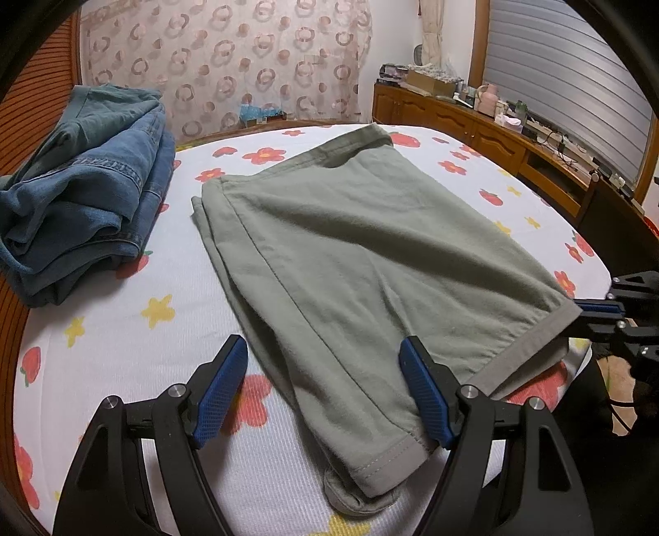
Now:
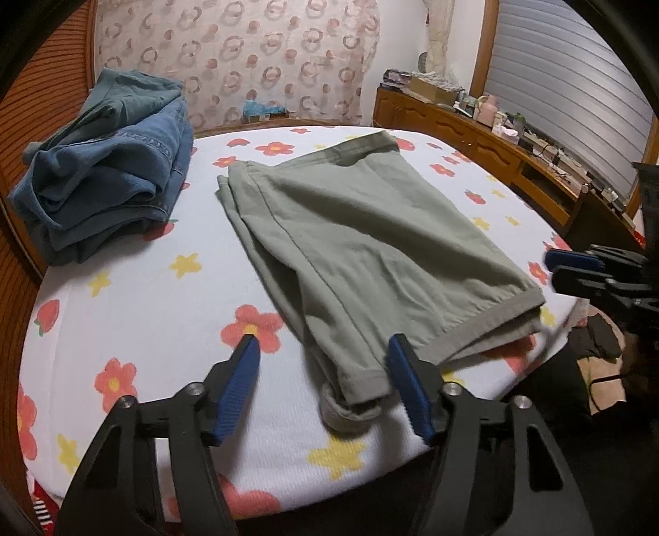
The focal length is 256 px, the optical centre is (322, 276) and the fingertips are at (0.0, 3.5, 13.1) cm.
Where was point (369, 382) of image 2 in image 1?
[385, 469]
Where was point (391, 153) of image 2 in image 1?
[384, 148]
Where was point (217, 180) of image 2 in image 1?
[192, 202]
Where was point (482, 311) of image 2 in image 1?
[516, 337]
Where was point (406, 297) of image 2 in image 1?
[418, 334]
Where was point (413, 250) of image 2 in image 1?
[422, 267]
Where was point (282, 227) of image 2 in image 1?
[262, 256]
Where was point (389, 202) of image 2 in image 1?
[389, 207]
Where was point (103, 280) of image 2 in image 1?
[77, 328]
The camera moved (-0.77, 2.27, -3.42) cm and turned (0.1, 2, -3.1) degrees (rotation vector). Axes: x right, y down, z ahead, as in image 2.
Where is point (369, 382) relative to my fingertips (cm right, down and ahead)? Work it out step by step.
Match in image 1: (385, 469)
Lens distortion: too large to triangulate
Estimated depth ≈ 10.2 cm
Right of the camera ≈ 2.0 cm
Down from the camera ≈ 4.6 cm
Offset = (right, down, depth) - fingertips = (2.0, 4.6, 10.2) - (0.0, 3.5, 13.1) = (2.0, 1.1, -2.9) cm
Would the fingertips close on that exact spot? maybe
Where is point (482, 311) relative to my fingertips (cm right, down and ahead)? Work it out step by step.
Match in image 1: (516, 337)
Lens distortion: too large to triangulate
Estimated depth ≈ 13.9 cm
Right of the camera ≈ 10.2 cm
Down from the camera ≈ 2.2 cm
Offset = (right, down, depth) - fingertips = (10.2, 2.2, 13.9) - (0.0, 3.5, 13.1) = (10.2, -1.3, 0.8) cm
Would the fingertips close on that exact spot? no
